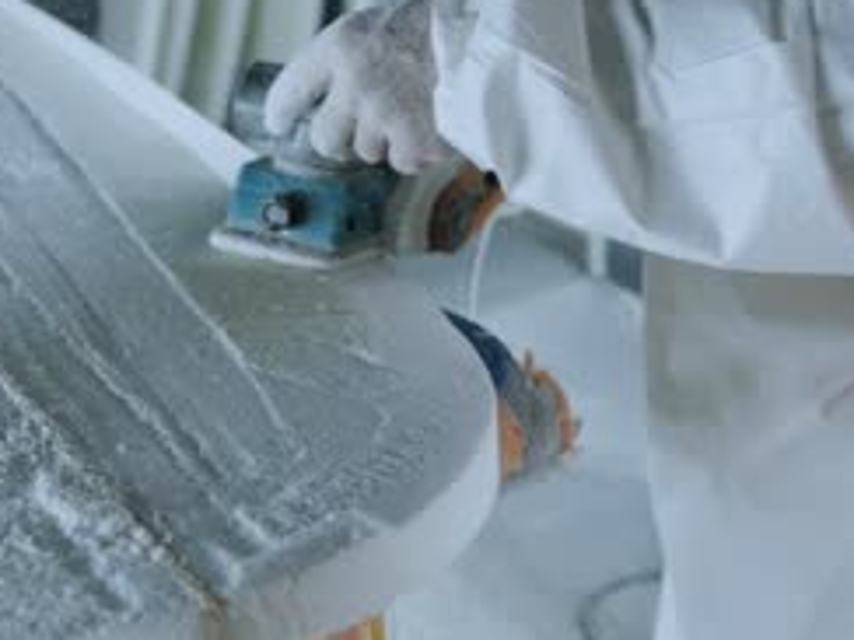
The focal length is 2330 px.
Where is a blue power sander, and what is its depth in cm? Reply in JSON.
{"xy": [299, 194], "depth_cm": 144.9}
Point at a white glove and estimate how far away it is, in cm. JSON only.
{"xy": [365, 89], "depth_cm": 134.2}
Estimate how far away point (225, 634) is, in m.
1.171
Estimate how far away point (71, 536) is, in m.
1.218
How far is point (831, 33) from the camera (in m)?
1.168
